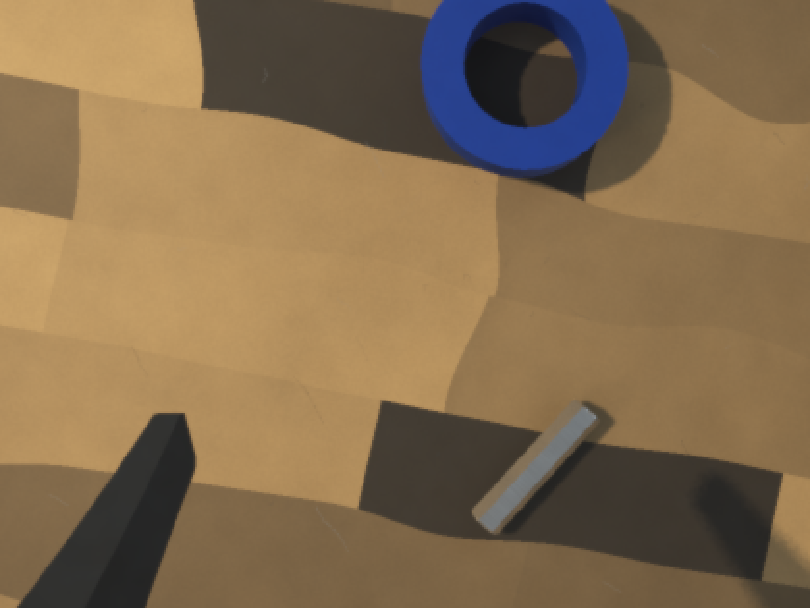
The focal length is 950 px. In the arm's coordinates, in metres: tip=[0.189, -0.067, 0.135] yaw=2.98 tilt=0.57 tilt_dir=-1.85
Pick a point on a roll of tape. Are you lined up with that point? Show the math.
Roll of tape: at (548, 10)
Going straight down, the gripper lands at: (475, 357)
Offset right in the picture ≈ 0.018 m
Offset up in the picture ≈ 0.091 m
Picture right, in the arm's axes = (cos(yaw), sin(yaw)) = (cos(2.98), sin(2.98)) = (-0.987, 0.161)
Picture up, in the arm's axes = (-sin(yaw), cos(yaw)) = (-0.161, -0.987)
Move = offset right · picture right + offset up · picture up = 0.018 · (-0.987, 0.161) + 0.091 · (-0.161, -0.987) = (-0.032, -0.087) m
Goal = tip + move = (0.189, -0.067) + (-0.032, -0.087) = (0.157, -0.154) m
Distance to move = √((-0.032)² + (-0.087)²) = 0.093 m
Lined up (within 0.02 m)? 0.093 ≥ 0.02, so no
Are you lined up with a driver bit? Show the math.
Driver bit: at (535, 466)
Going straight down, the gripper lands at: (475, 357)
Offset right in the picture ≈ 0.016 m
Offset up in the picture ≈ -0.029 m
Picture right, in the arm's axes = (cos(yaw), sin(yaw)) = (cos(2.98), sin(2.98)) = (-0.987, 0.161)
Picture up, in the arm's axes = (-sin(yaw), cos(yaw)) = (-0.161, -0.987)
Move = offset right · picture right + offset up · picture up = 0.016 · (-0.987, 0.161) + (-0.029) · (-0.161, -0.987) = (-0.011, 0.031) m
Goal = tip + move = (0.189, -0.067) + (-0.011, 0.031) = (0.178, -0.036) m
Distance to move = √((-0.011)² + 0.031²) = 0.033 m
Lined up (within 0.02 m)? 0.033 ≥ 0.02, so no
